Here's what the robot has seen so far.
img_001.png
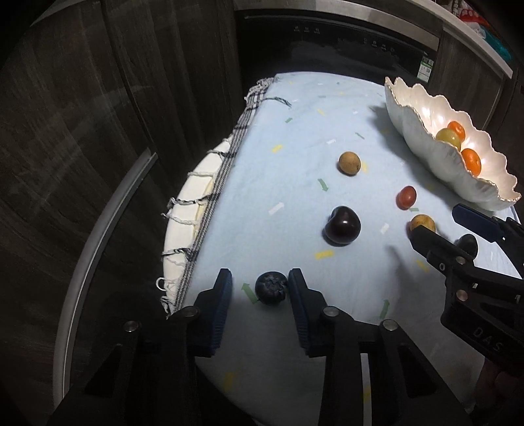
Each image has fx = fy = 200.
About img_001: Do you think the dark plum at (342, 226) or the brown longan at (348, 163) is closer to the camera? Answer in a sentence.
Comparing how far the dark plum at (342, 226) and the brown longan at (348, 163) are from the camera, the nearer is the dark plum.
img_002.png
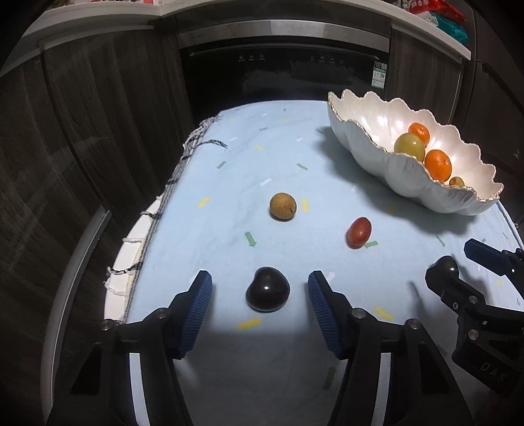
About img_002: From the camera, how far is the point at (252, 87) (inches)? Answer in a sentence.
By my estimate, the point at (252, 87) is 18.4 in from the camera.
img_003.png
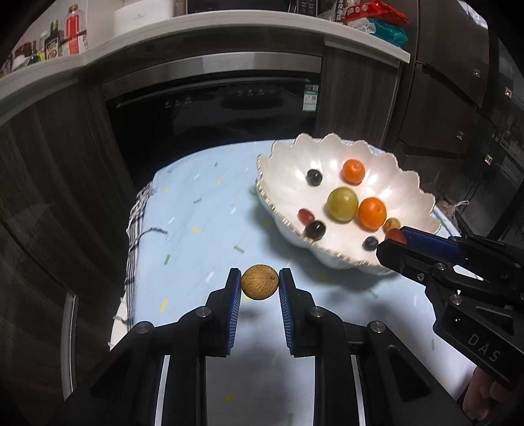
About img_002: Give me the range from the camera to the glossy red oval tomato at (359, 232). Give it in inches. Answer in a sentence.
The z-distance from the camera to the glossy red oval tomato at (359, 232) is 5.8 in.
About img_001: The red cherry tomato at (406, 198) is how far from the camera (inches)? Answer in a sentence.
The depth at the red cherry tomato at (406, 198) is 6.1 in.
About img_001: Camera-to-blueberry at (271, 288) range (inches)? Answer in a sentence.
By my estimate, the blueberry at (271, 288) is 4.7 in from the camera.
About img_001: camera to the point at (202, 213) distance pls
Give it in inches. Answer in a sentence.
Seen from the camera, the point at (202, 213) lies at a depth of 6.6 in.
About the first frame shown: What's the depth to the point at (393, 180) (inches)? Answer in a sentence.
The range from the camera to the point at (393, 180) is 7.0 in.
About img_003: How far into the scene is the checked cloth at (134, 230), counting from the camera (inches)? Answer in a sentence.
The checked cloth at (134, 230) has a depth from the camera of 10.7 in.
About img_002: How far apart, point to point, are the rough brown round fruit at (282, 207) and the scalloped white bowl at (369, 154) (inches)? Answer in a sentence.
The direct distance between the rough brown round fruit at (282, 207) and the scalloped white bowl at (369, 154) works out to 3.9 in.
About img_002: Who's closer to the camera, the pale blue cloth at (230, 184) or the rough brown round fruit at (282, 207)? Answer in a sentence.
From the camera's viewpoint, the closer of the pale blue cloth at (230, 184) and the rough brown round fruit at (282, 207) is the rough brown round fruit.
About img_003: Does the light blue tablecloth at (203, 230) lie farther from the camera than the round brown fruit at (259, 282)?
Yes.
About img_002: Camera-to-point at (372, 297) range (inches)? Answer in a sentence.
The photo places the point at (372, 297) at a depth of 4.8 in.
